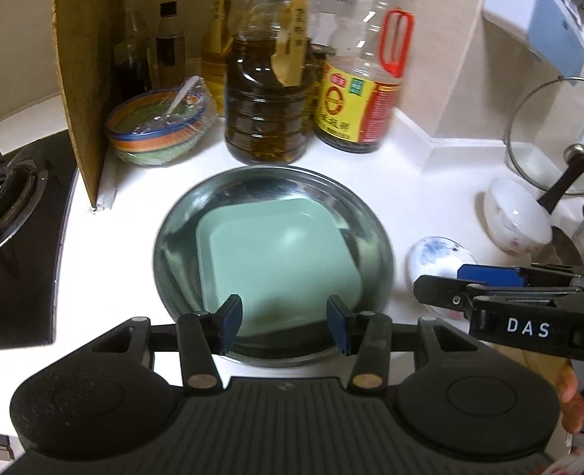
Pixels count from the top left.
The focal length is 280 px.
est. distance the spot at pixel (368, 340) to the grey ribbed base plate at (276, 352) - No grey ribbed base plate visible.
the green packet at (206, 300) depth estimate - No green packet in view.
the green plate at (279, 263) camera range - 26.7 cm.
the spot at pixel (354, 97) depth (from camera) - 32.8 cm.
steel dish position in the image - (371, 227)
